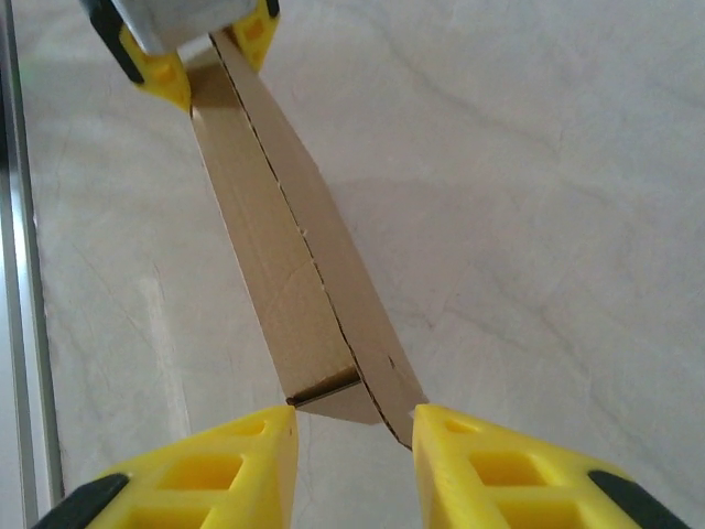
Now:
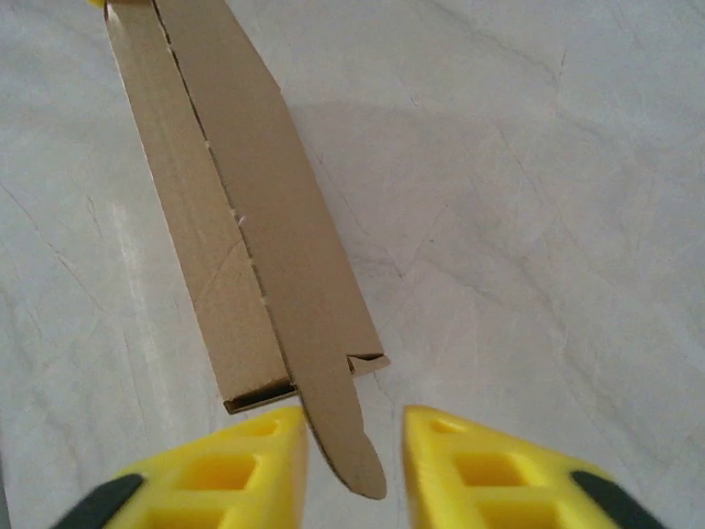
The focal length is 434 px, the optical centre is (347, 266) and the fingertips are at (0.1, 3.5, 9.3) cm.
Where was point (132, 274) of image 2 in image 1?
[190, 331]
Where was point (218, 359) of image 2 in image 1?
[281, 364]
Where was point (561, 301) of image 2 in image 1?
[581, 346]
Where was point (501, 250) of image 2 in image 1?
[522, 301]
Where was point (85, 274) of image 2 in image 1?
[150, 332]
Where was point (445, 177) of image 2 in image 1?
[466, 239]
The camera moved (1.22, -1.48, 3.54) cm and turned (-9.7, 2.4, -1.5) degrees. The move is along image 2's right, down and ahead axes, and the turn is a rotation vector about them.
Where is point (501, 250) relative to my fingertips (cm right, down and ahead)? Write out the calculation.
Same point in image 1: (522, 301)
Lens distortion: small
Without the rotation = (522, 301) rotated by (9.7, -2.4, 1.5) degrees = (501, 232)
Shift in y = 232 - 250 = -18 px
Pixels from centre = 232 - 266 = -34 px
Depth = (focal length * move down - pixels from centre * move ahead) / shift = (434 * (-1.48) - (-34) * 3.54) / (-18) = (-642.32 - (-120.36)) / (-18) = -521.96 / (-18) = 29.0 cm
Right of the camera = (x - centre x) * depth / focal length = (501 - 347) * 29.0 / 434 = 10.3 cm
Down from the camera = (y - centre y) * depth / focal length = (250 - 266) * 29.0 / 434 = -1.1 cm
Offset = (right, down, depth) - fingertips = (10.3, -1.1, 29.0) - (0.1, 3.5, 9.3) = (10.2, -4.6, 19.7) cm
Would the fingertips close on that exact spot? no
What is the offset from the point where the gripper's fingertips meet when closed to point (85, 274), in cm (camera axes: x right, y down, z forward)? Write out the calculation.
Same point in image 1: (150, 332)
Lens distortion: small
Without the rotation = (150, 332) rotated by (9.7, -2.4, 1.5) degrees = (129, 253)
Shift in x = 129 - 85 = 44 px
Pixels from centre = 129 - 347 = -218 px
Depth = (focal length * move right - pixels from centre * move ahead) / shift = (434 * 1.22 - (-218) * 3.54) / 44 = (529.48 - (-771.72)) / 44 = 1301.2 / 44 = 29.6 cm
Right of the camera ~ -18.1 cm
Down from the camera ~ 0.6 cm
Offset = (right, down, depth) - fingertips = (-18.1, 0.6, 29.6) - (0.1, 3.5, 9.3) = (-18.2, -2.9, 20.3) cm
Would the fingertips close on that exact spot? no
